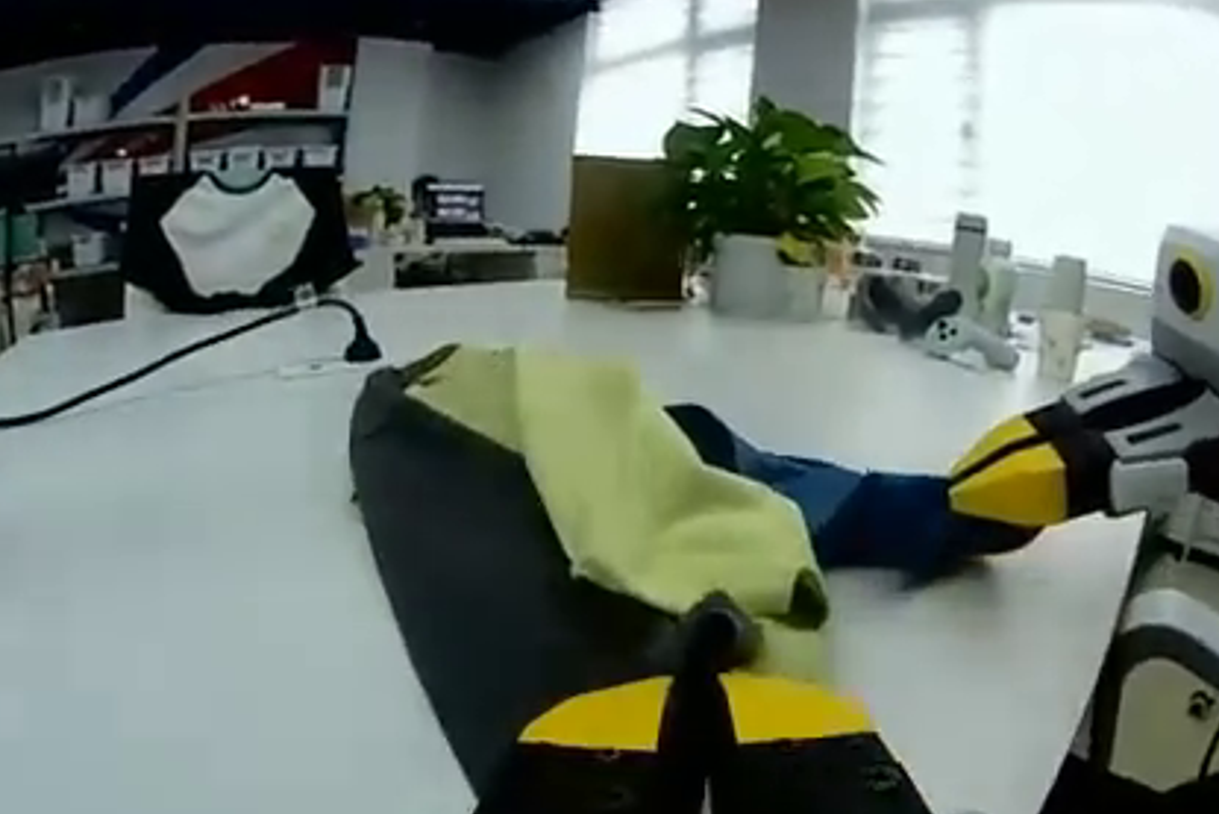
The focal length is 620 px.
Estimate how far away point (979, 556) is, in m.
0.263
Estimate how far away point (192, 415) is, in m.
0.334
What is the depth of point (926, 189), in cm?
240.8
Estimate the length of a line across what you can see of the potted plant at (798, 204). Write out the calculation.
True size ≈ 32.8 cm
Edges: (679, 225), (873, 191)
Apparent size = sqrt((873 - 679)^2 + (225 - 191)^2) = 197 px
